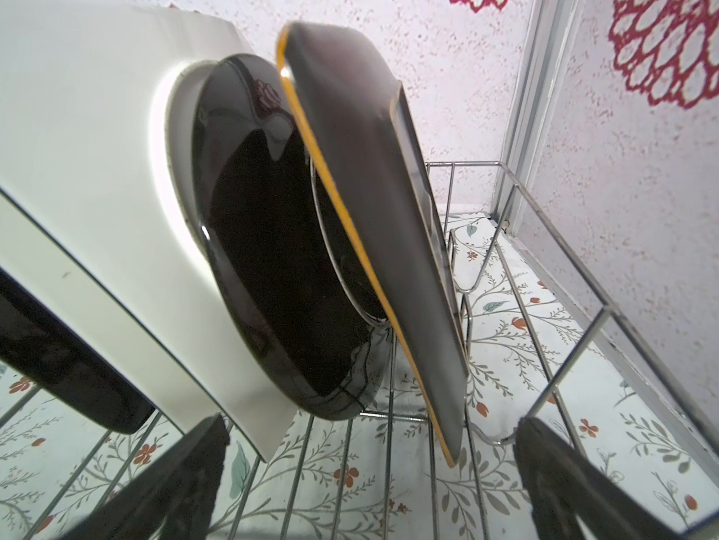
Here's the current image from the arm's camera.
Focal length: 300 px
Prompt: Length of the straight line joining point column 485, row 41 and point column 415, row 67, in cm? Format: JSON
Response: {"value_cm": 9.6}

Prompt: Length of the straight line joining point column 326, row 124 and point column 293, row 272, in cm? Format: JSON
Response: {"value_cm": 7.0}

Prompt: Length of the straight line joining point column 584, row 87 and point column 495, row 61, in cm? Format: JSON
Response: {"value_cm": 12.0}

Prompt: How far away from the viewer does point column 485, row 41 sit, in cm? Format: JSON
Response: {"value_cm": 38.8}

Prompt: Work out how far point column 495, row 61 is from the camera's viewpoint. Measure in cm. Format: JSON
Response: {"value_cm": 40.1}

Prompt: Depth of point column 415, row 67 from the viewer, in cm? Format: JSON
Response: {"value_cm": 40.1}

